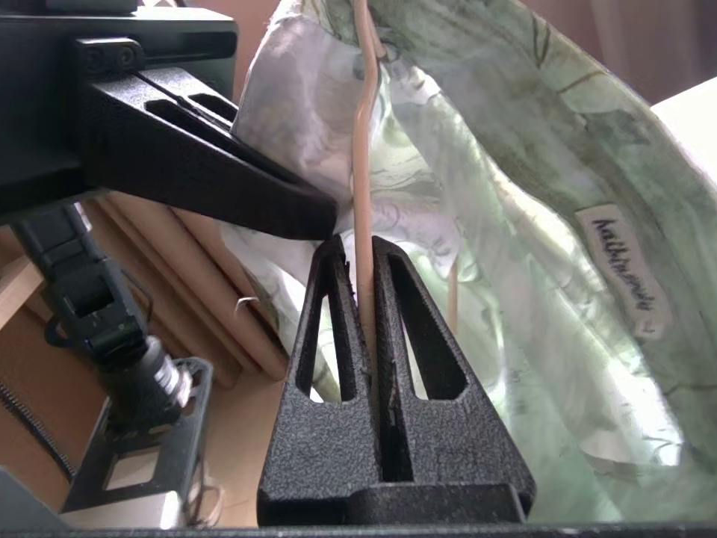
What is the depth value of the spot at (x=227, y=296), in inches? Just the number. 50.7
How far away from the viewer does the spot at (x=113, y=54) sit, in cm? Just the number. 12.8
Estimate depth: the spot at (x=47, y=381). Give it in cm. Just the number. 133.7
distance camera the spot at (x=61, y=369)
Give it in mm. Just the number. 1386
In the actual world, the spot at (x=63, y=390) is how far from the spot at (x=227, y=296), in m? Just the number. 0.608
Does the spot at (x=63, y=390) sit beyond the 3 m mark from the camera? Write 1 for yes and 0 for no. 0
